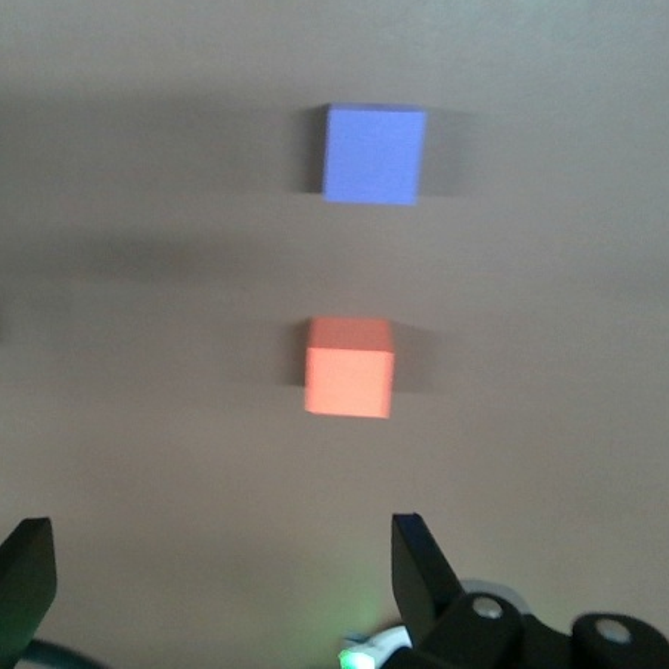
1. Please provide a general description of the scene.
Two coloured blocks, one blue and one orange, rest apart from each other on a plain greyish surface and cast soft shadows. Black gripper parts extend into view from the lower corners. A small light glows green at the bottom edge of the image.
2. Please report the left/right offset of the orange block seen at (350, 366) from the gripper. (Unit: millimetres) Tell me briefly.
82mm to the right, roughly.
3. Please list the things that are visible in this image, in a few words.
Blue block, orange block, black gripper parts, green light
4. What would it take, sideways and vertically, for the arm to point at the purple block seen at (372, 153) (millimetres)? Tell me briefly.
85mm to the right and 140mm up.
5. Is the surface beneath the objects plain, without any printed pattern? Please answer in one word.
Yes
